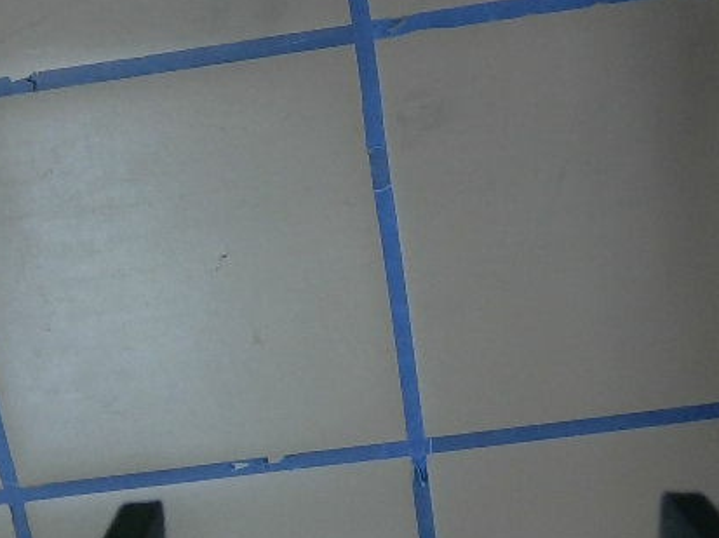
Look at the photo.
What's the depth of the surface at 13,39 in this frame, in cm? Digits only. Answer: 42
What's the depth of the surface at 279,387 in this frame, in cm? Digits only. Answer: 47
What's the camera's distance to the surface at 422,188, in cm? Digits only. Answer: 44
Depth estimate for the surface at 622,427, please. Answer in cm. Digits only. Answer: 48
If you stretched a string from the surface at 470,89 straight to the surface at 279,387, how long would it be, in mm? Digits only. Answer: 201
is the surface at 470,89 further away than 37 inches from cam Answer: No.
